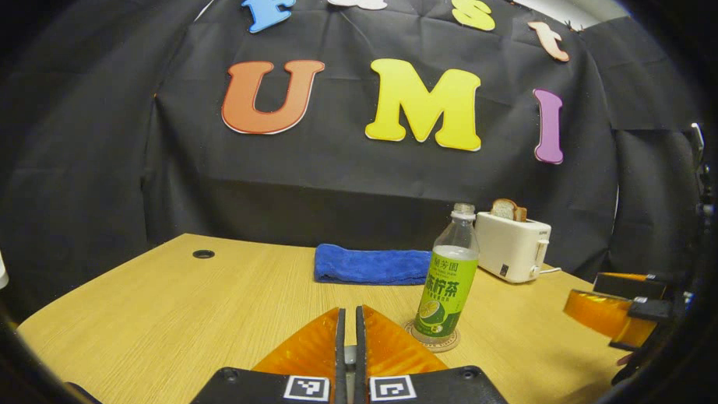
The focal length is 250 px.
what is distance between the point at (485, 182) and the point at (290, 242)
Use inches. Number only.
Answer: 23.1
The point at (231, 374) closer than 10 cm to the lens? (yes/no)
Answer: Yes.
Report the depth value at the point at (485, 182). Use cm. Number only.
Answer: 65.2
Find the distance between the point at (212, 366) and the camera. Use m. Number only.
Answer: 0.171
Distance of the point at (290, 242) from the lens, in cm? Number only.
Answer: 65.3
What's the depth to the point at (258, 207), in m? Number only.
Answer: 0.638
